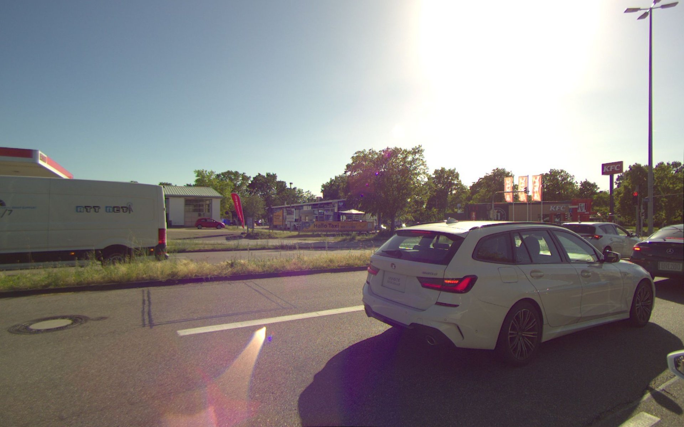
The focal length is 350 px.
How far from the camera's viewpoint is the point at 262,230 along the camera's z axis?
102ft

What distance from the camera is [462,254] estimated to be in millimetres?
3499

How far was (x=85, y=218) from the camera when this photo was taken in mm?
9241

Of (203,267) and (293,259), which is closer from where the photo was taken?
(203,267)

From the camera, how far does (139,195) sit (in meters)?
9.93

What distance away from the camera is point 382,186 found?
99.3 ft

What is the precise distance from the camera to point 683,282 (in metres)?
8.36

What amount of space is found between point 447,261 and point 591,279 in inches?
90.4

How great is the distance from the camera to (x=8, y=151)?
996 inches

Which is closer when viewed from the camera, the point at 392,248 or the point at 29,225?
the point at 392,248

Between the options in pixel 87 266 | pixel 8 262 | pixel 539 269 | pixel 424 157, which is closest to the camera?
pixel 539 269

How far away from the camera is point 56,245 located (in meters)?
8.89

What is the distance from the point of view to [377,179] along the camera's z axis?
32222mm

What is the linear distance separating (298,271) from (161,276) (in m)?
3.16

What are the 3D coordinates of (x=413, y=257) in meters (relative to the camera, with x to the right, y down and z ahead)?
(0.73, 0.42, 3.70)

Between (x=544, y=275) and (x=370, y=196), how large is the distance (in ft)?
92.4

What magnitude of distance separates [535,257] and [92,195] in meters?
10.5

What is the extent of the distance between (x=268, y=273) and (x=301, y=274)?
2.72ft

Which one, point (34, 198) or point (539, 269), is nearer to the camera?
point (539, 269)

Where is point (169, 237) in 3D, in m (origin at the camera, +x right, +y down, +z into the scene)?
(-5.11, 0.61, 10.23)

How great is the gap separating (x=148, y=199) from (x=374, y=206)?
22587mm

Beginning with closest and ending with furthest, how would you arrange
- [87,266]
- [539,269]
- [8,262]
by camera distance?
[539,269] → [87,266] → [8,262]

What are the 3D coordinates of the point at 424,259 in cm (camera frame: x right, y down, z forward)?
(79, 42, 349)
